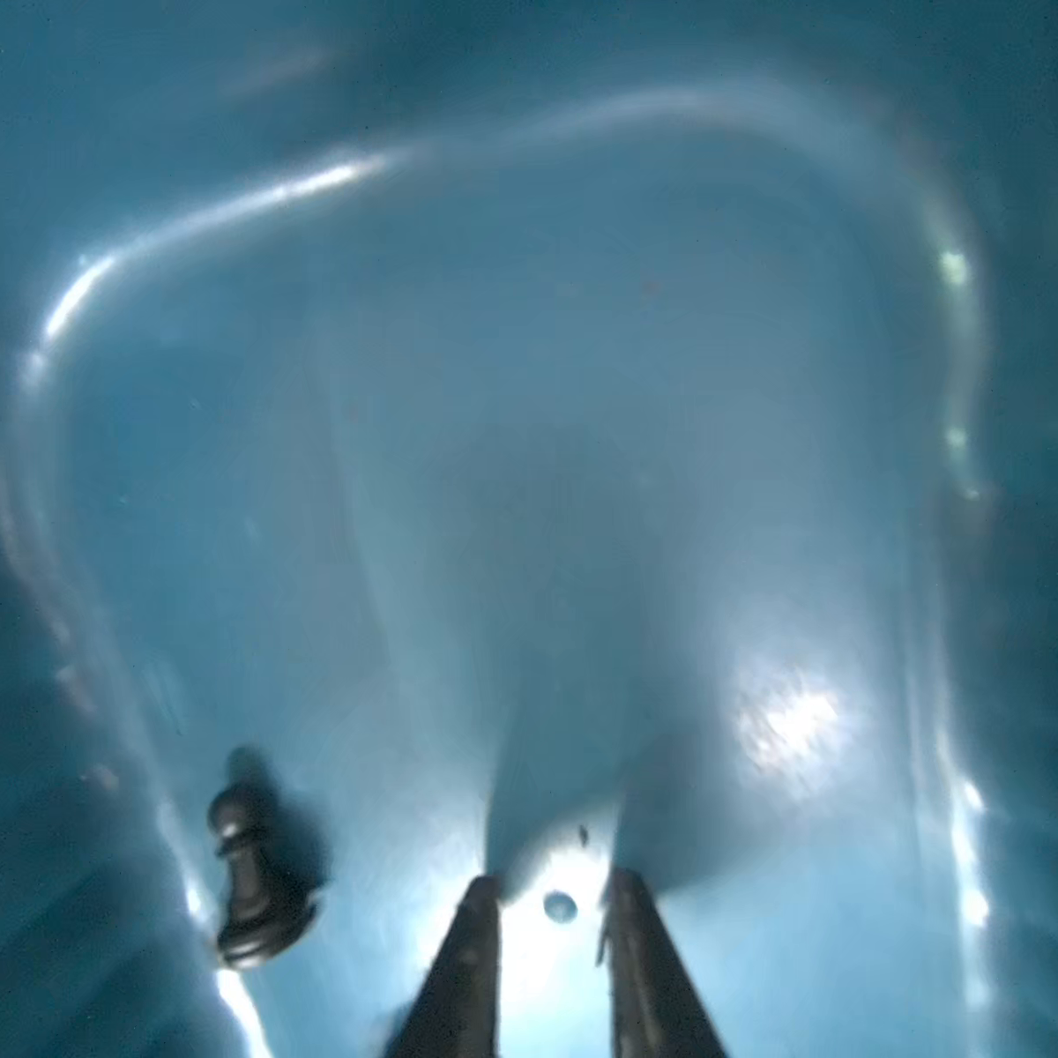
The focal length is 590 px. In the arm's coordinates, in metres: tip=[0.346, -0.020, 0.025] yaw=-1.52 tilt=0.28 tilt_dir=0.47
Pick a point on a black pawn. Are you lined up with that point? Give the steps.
Black pawn: at (269, 912)
Spot straight below the gripper: (552, 870)
Offset right in the picture: about -0.050 m
Offset up in the picture: about -0.008 m
Picture right, in the arm's axes = (cos(yaw), sin(yaw)) = (cos(-1.52), sin(-1.52)) = (0.051, -0.999)
Picture up, in the arm's axes = (-sin(yaw), cos(yaw)) = (0.999, 0.051)
Move = offset right * picture right + offset up * picture up = -0.050 * (0.051, -0.999) + (-0.008) * (0.999, 0.051) = (-0.011, 0.050) m
New position = tip + move = (0.346, -0.020) + (-0.011, 0.050) = (0.335, 0.030) m
Distance to move = sqrt((-0.011)^2 + 0.050^2) = 0.051 m
Lined up (within 0.02 m)? 0.051 >= 0.02, so no
